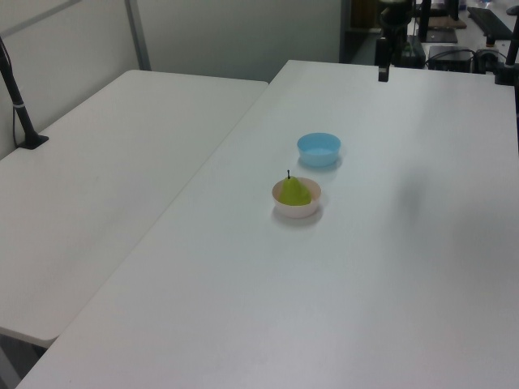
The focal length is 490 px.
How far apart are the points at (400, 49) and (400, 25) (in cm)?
11.1
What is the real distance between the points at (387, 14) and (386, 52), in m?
0.076
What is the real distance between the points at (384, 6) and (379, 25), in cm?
4.0
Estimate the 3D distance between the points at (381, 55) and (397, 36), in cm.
6.1
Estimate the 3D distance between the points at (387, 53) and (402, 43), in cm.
9.9
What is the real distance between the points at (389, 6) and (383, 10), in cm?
2.0
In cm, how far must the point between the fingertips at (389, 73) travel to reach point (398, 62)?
4.5
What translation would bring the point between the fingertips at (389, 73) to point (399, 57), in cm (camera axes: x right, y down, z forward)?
2.6, -3.9, 1.4
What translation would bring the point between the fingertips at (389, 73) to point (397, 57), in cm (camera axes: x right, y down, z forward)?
2.3, -4.1, 1.4
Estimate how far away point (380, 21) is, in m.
1.035
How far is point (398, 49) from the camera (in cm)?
113.2
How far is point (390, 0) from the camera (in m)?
0.990
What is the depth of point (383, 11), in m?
1.017
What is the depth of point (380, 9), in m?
1.021
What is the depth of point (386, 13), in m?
1.016
